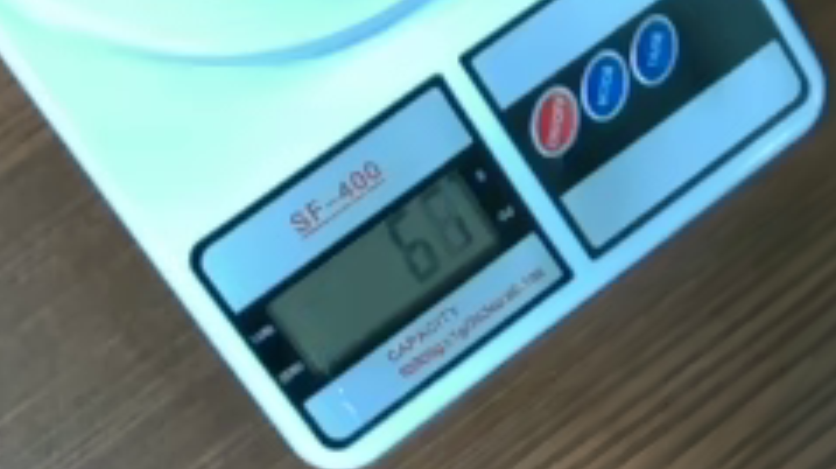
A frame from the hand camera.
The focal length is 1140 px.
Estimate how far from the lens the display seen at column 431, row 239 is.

Close to 25.1 centimeters.

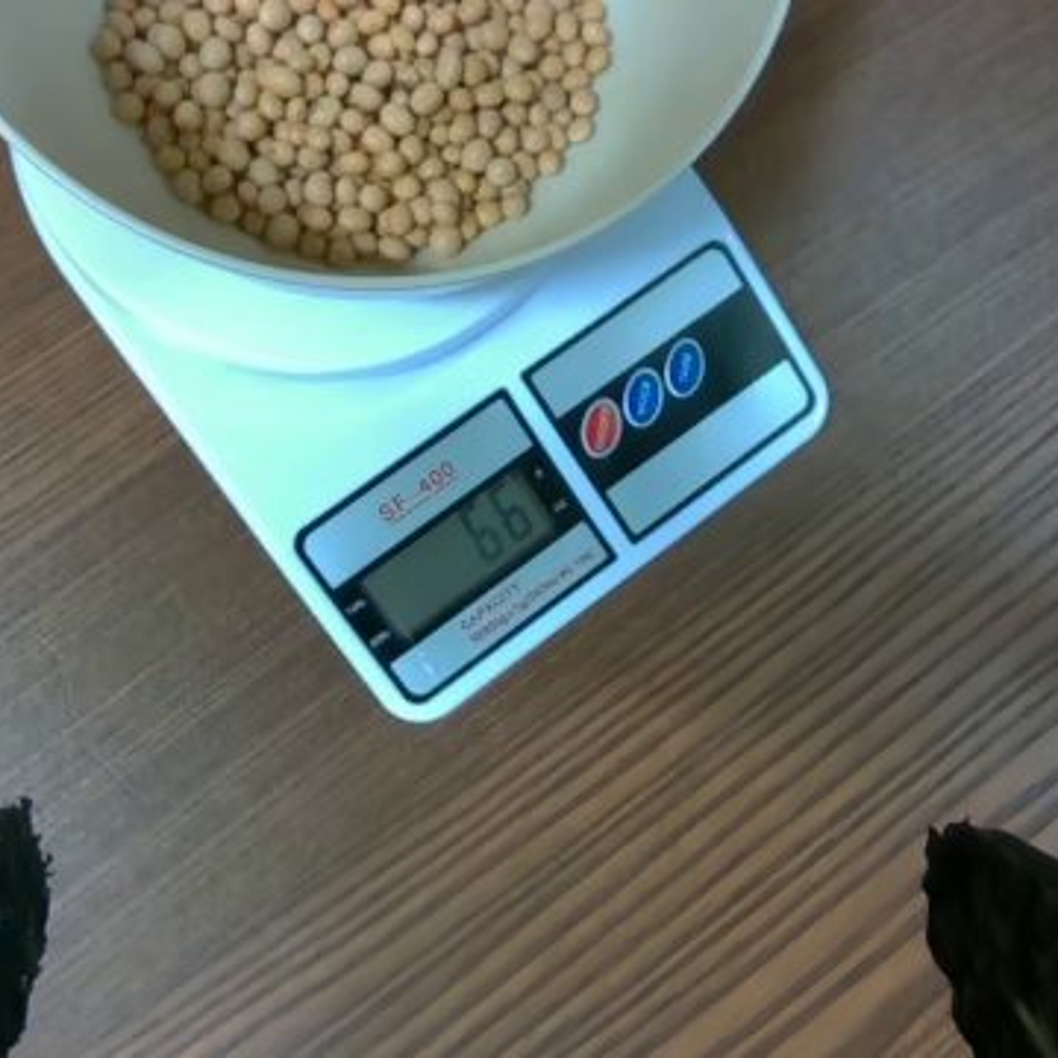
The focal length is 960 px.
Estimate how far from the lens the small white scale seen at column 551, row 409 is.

Close to 25.2 centimeters.

